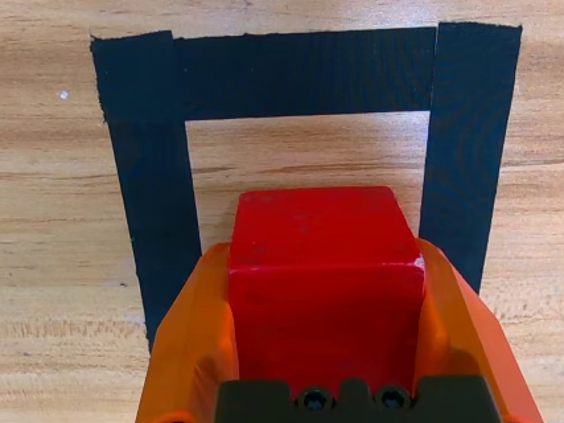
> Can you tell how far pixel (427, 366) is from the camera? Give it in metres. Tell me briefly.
Pixel (427, 366) has a depth from the camera of 0.108 m.
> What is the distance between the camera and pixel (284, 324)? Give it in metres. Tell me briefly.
The camera is separated from pixel (284, 324) by 0.111 m.
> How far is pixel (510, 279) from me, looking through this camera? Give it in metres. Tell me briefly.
The camera sees pixel (510, 279) at a depth of 0.152 m.
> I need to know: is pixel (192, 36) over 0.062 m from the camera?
Yep
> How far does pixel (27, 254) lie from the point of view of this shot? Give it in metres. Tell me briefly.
The camera is separated from pixel (27, 254) by 0.152 m.
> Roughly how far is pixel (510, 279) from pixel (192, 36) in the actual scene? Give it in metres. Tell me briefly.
The estimated distance from pixel (192, 36) to pixel (510, 279) is 0.111 m.
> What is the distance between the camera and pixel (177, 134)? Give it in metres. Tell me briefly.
The range from the camera to pixel (177, 134) is 0.136 m.
